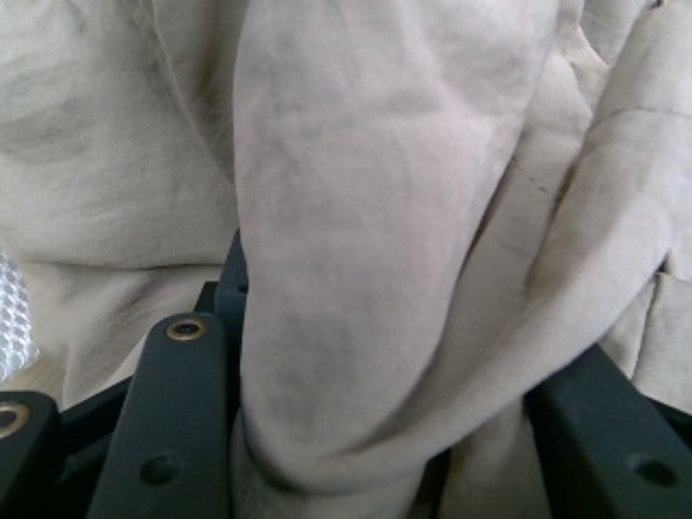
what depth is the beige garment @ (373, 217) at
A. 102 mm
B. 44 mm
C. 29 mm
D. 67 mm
D
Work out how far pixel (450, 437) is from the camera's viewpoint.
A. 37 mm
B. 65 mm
B
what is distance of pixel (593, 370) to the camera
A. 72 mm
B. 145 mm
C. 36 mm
A
